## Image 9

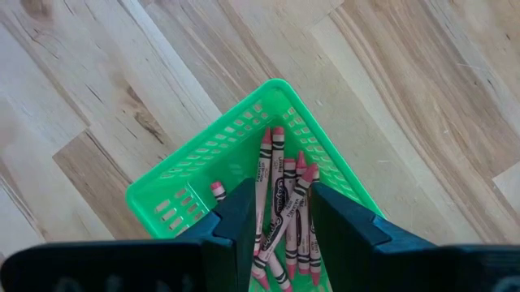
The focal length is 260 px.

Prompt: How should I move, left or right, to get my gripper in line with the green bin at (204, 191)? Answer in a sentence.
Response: Horizontally, the green bin at (204, 191) is offset from the gripper to the left.

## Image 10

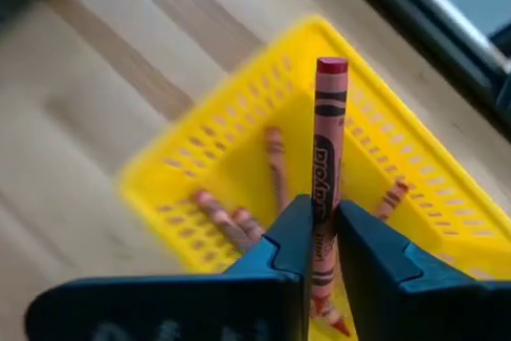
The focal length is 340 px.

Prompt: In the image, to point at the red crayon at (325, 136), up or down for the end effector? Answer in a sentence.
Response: To be aimed dead at the red crayon at (325, 136), I should move in my camera view up.

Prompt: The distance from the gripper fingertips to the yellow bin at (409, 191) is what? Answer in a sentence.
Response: From the fingertips, the distance to the yellow bin at (409, 191) comes to 9.8 cm.

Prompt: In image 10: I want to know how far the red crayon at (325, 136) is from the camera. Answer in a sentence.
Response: Seen from the camera, the red crayon at (325, 136) lies at a depth of 9.1 cm.

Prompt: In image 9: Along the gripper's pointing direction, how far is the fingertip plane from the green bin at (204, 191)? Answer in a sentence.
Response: The remaining forward travel before the fingers are even with the green bin at (204, 191) is 8.2 cm.

